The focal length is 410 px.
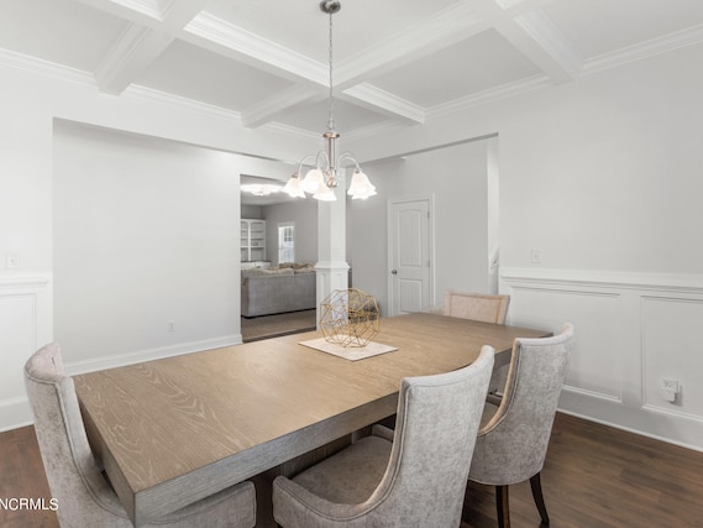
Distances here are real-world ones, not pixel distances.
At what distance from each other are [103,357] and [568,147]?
174 inches

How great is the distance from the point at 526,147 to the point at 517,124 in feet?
0.69

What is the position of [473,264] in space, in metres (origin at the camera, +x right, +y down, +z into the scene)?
(1.56, 0.00, 5.22)

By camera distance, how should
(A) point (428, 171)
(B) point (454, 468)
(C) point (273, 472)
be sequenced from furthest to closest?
(A) point (428, 171)
(C) point (273, 472)
(B) point (454, 468)

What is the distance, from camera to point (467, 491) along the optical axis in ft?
6.58

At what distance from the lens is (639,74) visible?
2626mm

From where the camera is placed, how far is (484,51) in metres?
2.63

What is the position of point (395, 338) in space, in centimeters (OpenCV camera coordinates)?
(24, 40, 220)

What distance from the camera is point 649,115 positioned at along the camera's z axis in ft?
8.52

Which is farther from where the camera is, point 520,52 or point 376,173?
point 376,173

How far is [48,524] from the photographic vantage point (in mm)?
1774

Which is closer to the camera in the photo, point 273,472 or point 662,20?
point 273,472

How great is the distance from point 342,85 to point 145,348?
3242mm

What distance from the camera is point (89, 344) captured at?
3813mm

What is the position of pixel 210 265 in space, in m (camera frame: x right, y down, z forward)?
(-1.64, 0.01, 4.68)

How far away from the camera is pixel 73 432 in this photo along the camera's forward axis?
1.02 m

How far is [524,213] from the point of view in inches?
125

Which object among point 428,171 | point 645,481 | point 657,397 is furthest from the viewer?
point 428,171

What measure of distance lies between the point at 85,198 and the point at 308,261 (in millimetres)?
6396

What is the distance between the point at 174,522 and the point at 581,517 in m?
1.72

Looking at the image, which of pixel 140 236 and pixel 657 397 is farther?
pixel 140 236

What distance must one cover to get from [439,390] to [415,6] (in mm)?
2025

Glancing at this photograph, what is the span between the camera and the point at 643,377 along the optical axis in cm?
265
